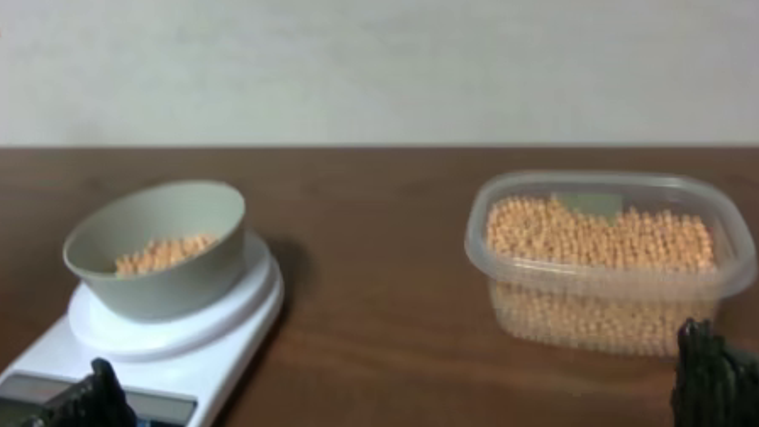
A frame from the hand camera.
### how much further does the gripper need to advance to be level with the bowl at (178, 209)
I need it in meters. A rough figure will do. Format: JSON
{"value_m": 0.31}

### how much further does the gripper need to advance to be level with the scale at (178, 358)
I need it in meters. A rough figure will do. Format: JSON
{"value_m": 0.20}

### Work out how far left or right the bowl at (178, 209) is from the claw. I need it in meters. A rough figure will do. Format: JSON Positive means right.
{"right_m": -0.16}

### Exercise: find the lateral displacement from the fingertips to the scale at (178, 358). I need it in meters. A rough figure will do. Format: JSON Count right as positive.
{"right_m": -0.13}

